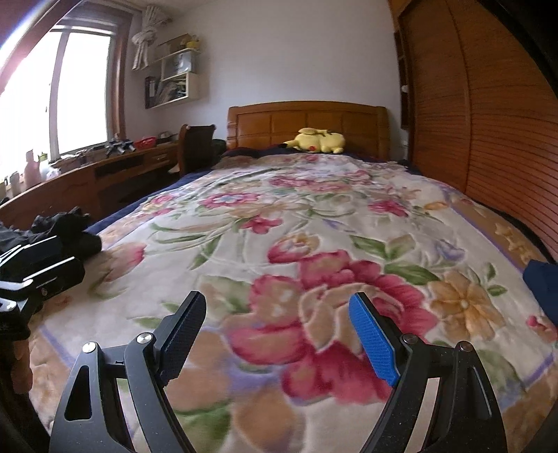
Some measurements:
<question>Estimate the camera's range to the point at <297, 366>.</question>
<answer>19.3 centimeters.</answer>
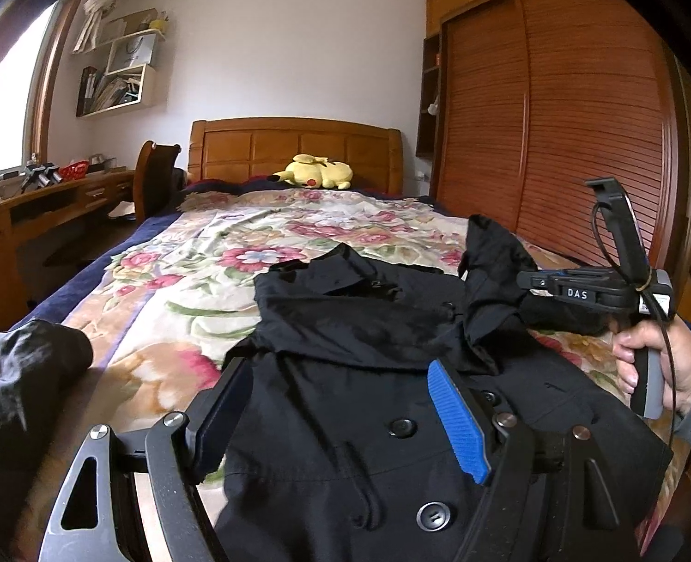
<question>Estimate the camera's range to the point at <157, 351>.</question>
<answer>29.0 centimeters.</answer>
